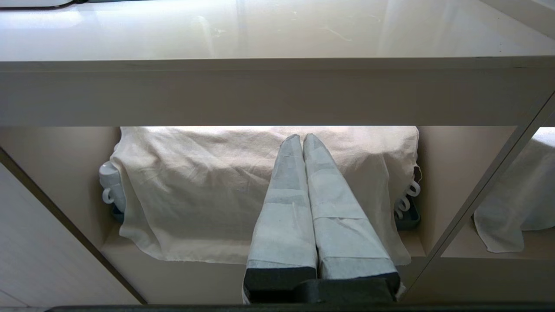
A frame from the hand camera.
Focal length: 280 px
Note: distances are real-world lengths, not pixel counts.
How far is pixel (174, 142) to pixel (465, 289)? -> 901 mm.
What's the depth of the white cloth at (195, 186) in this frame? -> 682 mm.
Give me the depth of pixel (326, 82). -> 356 mm.
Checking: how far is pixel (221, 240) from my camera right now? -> 715 mm.
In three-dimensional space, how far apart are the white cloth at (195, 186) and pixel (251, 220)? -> 158 mm.
